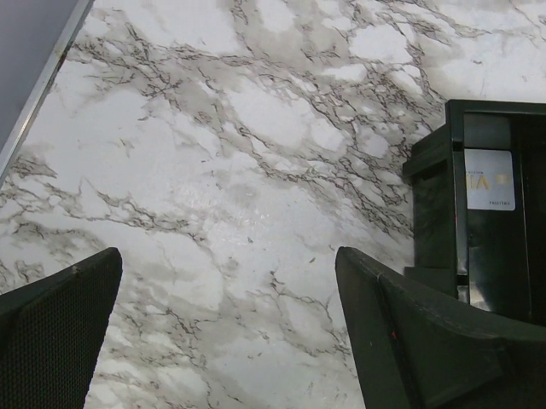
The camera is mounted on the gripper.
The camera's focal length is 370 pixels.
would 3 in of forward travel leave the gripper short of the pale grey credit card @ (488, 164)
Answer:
Yes
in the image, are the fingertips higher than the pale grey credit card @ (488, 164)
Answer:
No.
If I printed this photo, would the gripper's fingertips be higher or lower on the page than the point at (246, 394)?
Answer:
The gripper's fingertips are higher in the photo.
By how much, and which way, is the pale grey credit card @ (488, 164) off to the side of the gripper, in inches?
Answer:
My estimate is 8.8 in right.
